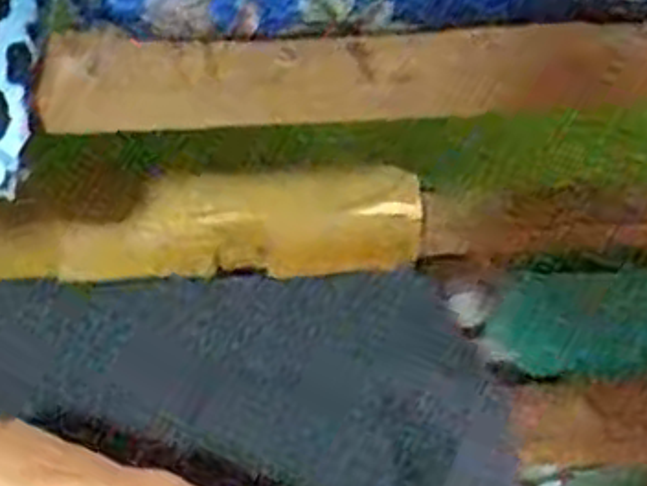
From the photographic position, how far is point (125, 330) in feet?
1.96

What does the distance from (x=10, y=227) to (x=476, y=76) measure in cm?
31.6

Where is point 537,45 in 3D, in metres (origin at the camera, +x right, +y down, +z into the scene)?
(0.080, -0.074, 0.435)

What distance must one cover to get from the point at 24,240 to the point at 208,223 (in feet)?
0.35

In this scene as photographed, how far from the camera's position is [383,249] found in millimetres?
676

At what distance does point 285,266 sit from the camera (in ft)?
2.22

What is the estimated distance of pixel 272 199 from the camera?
0.64m

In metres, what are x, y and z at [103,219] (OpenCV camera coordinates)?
(-0.125, -0.013, 0.641)

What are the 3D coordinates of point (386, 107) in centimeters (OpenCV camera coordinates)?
(2.4, -5.1, 43.2)

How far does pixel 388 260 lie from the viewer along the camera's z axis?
683 mm

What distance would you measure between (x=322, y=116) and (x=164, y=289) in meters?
0.21

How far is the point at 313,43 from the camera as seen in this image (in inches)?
16.67

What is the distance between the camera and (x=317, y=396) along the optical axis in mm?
588

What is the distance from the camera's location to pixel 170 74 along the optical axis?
1.383 ft

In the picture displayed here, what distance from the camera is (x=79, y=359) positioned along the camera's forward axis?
59.5 centimetres
